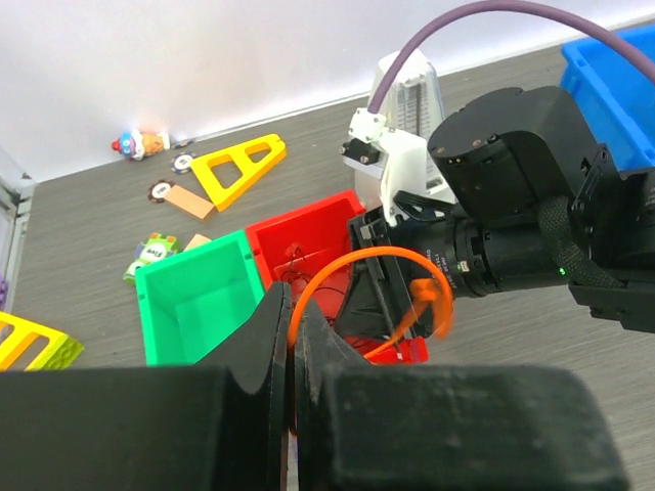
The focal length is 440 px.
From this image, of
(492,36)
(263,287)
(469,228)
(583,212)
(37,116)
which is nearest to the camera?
(583,212)

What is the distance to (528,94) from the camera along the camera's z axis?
8.54 inches

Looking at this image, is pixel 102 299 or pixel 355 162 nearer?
pixel 355 162

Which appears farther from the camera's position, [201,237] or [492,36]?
[492,36]

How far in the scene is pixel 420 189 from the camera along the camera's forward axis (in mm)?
329

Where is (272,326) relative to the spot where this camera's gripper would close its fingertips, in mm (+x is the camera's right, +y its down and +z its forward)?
(-1, 0, -46)

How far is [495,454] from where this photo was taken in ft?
0.102

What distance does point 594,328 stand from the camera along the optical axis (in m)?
0.439

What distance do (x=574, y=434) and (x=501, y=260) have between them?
0.245 metres

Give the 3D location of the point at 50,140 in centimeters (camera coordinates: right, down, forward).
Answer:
(-39.9, -15.1, 61.1)

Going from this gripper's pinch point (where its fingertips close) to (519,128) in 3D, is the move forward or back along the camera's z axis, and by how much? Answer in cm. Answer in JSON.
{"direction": "forward", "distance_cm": 5.6}

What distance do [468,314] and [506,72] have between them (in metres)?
0.389

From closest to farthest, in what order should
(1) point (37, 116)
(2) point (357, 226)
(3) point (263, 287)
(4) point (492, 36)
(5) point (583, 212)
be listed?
(5) point (583, 212) < (2) point (357, 226) < (3) point (263, 287) < (1) point (37, 116) < (4) point (492, 36)

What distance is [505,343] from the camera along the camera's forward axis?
0.441 m

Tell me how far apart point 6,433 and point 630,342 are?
511 mm

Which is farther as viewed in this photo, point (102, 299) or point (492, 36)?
point (492, 36)

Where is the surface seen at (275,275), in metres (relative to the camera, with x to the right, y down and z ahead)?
(-0.058, 0.034, 0.494)

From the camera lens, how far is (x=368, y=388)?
0.110ft

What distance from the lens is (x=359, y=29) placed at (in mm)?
598

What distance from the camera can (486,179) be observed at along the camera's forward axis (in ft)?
0.744

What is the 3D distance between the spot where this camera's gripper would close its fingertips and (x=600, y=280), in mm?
158

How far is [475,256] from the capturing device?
0.273m

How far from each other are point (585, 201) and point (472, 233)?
0.069m

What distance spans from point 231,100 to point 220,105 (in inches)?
0.72

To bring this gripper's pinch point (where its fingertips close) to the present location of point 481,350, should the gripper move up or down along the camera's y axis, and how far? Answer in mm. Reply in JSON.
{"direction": "down", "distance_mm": 84}

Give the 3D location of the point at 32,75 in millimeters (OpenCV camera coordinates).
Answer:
(-372, -215, 533)

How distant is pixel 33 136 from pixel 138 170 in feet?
0.494
